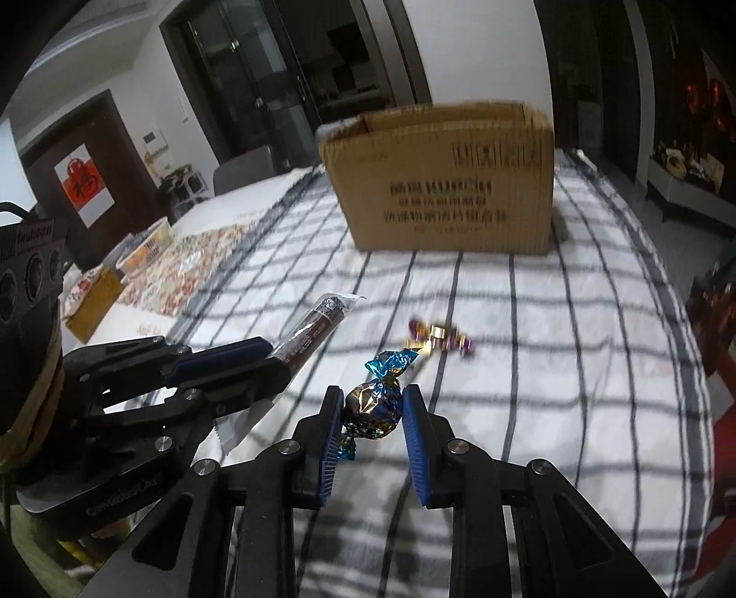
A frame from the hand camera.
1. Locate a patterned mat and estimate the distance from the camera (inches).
(184, 272), 21.0 in
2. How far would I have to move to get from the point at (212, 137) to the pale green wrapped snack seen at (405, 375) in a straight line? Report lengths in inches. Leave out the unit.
Not visible.
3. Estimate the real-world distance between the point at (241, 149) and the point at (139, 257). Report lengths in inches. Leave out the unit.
57.5
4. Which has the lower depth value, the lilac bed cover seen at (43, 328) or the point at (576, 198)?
Not in the image.
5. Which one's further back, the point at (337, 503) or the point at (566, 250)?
point at (566, 250)
